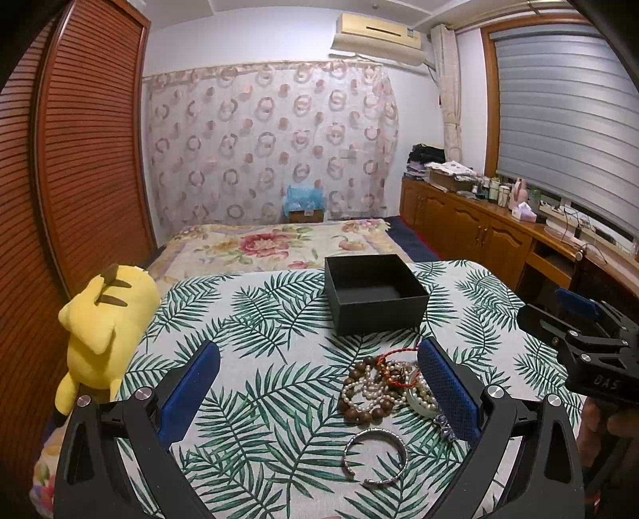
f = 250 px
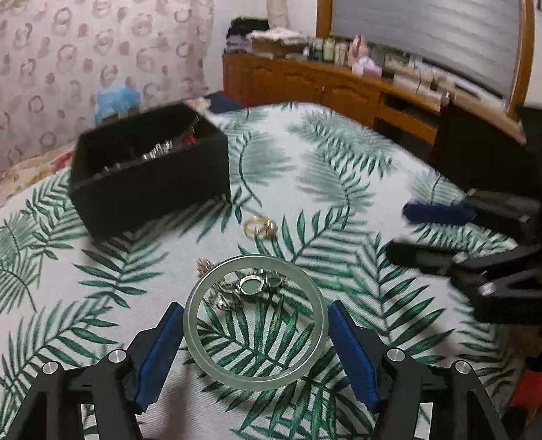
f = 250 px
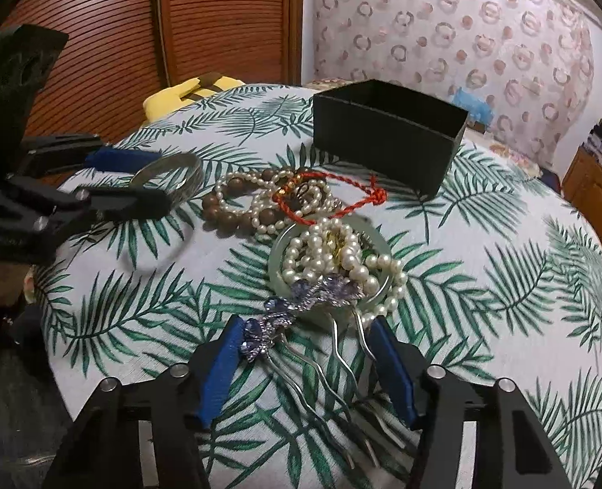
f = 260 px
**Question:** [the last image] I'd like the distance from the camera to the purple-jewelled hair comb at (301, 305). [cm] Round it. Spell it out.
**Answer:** Eleven centimetres

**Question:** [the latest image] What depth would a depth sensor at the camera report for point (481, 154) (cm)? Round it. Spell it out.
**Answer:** Twenty-five centimetres

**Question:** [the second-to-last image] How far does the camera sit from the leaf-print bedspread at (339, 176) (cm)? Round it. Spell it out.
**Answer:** Twenty-five centimetres

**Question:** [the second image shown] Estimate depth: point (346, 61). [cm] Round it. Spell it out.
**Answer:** One hundred thirty-eight centimetres

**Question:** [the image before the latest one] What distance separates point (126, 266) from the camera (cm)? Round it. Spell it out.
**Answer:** Sixteen centimetres

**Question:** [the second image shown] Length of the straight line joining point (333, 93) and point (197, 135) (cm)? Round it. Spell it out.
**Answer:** One hundred thirty-two centimetres

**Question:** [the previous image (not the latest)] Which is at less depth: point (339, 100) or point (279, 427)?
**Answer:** Point (279, 427)

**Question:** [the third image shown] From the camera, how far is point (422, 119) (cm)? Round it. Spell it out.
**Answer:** Twenty-five centimetres

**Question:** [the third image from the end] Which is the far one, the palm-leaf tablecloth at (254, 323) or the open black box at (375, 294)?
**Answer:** The open black box

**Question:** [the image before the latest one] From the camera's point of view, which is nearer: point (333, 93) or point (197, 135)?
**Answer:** Point (197, 135)

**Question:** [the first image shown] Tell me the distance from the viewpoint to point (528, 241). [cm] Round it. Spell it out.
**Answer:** Ninety-eight centimetres

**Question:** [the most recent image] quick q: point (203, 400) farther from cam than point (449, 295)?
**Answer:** No

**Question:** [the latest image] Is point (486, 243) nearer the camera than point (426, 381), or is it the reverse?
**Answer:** Point (426, 381)

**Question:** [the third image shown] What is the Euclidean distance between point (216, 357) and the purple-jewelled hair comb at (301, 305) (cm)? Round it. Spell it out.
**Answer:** Four centimetres

